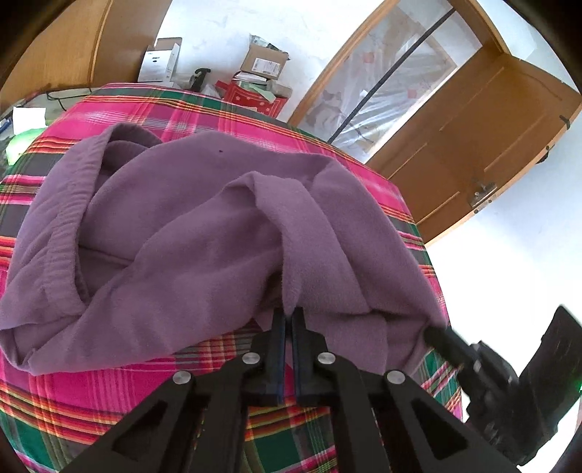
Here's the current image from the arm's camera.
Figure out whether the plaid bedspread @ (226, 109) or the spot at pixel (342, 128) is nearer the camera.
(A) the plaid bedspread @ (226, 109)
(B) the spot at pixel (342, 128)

A

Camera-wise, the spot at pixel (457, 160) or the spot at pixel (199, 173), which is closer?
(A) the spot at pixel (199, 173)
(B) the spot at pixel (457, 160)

A

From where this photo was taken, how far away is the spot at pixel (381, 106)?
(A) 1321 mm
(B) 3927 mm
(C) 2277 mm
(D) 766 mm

A

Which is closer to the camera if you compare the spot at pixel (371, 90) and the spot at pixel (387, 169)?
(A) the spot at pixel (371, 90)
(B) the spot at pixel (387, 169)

A

